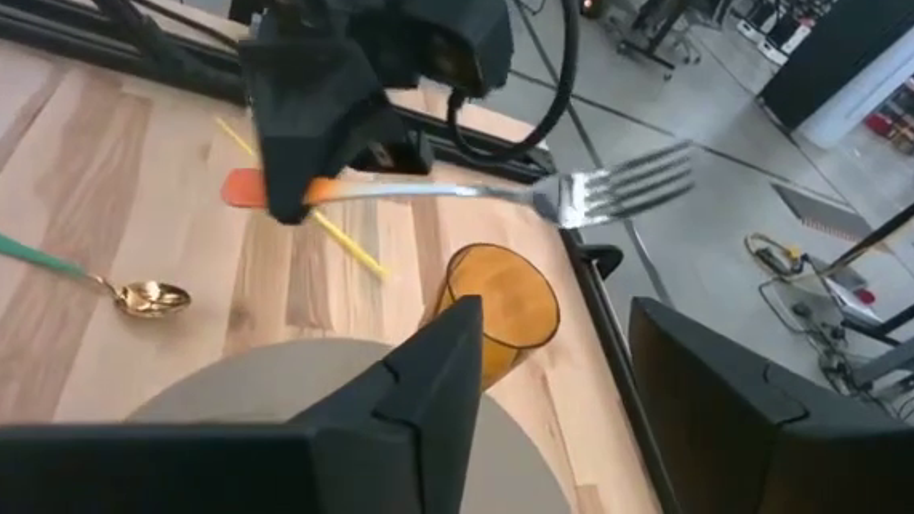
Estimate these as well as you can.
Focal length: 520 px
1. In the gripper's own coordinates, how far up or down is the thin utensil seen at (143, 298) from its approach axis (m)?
0.136 down
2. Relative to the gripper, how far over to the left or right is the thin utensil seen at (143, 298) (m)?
0.294 to the left
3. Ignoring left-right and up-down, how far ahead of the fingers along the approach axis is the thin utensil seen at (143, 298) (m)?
0.258
